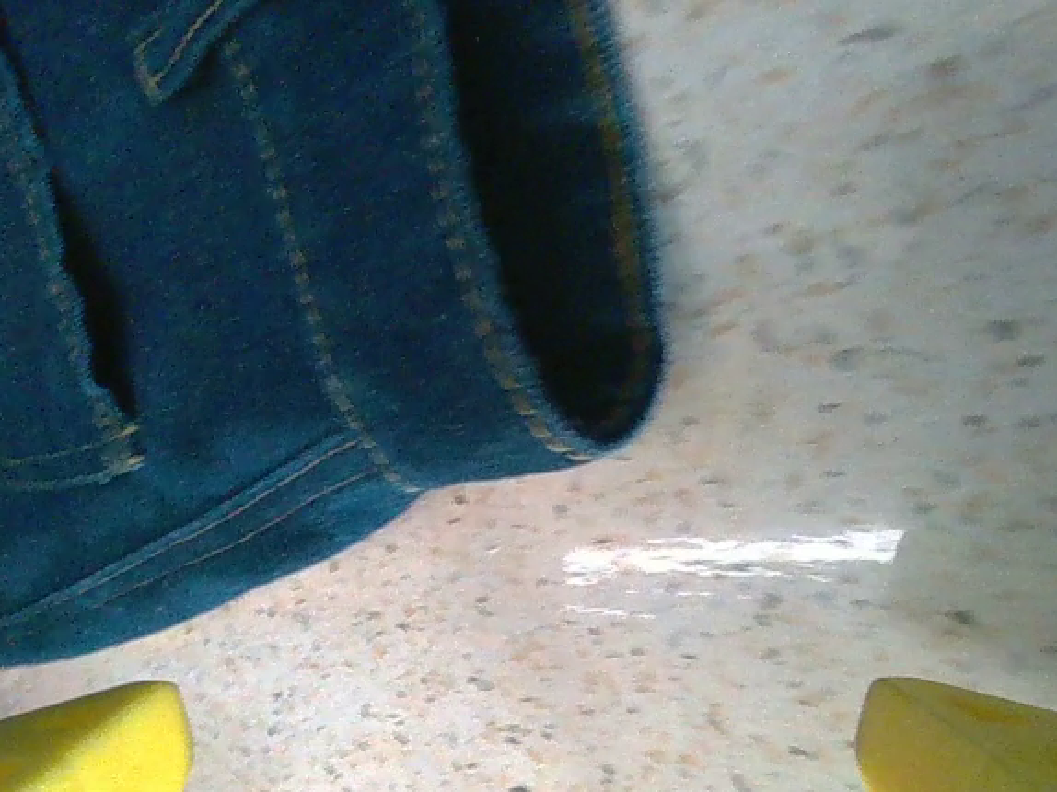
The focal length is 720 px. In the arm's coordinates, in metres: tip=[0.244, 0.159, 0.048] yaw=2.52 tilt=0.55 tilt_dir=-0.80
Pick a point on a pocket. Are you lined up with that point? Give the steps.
Pocket: pixel (11, 354)
Spot straight below the gripper: (636, 579)
Offset right in the picture ≈ -0.179 m
Offset up in the picture ≈ 0.022 m
Picture right, in the arm's axes = (cos(yaw), sin(yaw)) = (cos(2.52), sin(2.52)) = (-0.813, 0.582)
Picture up, in the arm's axes = (-sin(yaw), cos(yaw)) = (-0.582, -0.813)
Move = offset right * picture right + offset up * picture up = -0.179 * (-0.813, 0.582) + 0.022 * (-0.582, -0.813) = (0.133, -0.122) m
Target = tip + move = (0.244, 0.159) + (0.133, -0.122) = (0.377, 0.037) m
Distance to move = sqrt(0.133^2 + (-0.122)^2) = 0.180 m
Lined up (within 0.02 m)? 0.180 >= 0.02, so no
